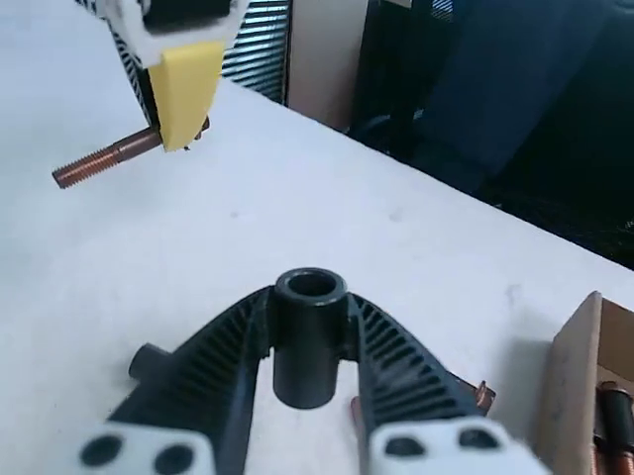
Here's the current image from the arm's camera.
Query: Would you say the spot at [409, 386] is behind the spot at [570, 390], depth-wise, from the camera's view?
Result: Nope.
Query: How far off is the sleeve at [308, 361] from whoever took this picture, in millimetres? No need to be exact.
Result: Around 128 mm.
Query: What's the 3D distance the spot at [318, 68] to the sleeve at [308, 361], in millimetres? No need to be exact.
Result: Around 1480 mm.
